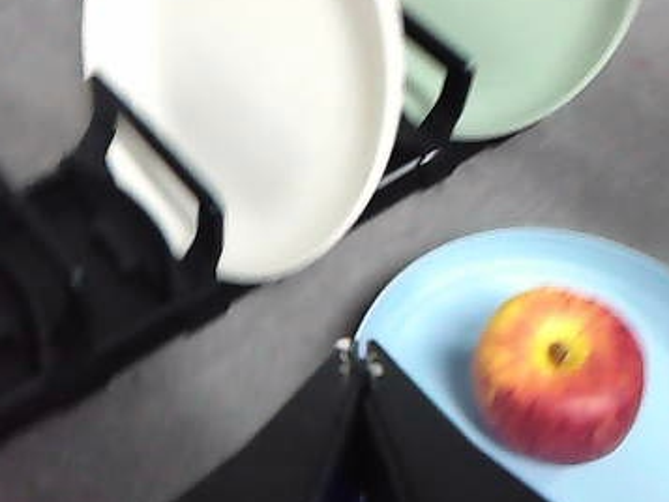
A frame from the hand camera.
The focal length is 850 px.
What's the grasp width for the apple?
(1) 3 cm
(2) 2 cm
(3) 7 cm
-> (3)
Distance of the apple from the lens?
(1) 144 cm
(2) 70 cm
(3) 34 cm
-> (3)
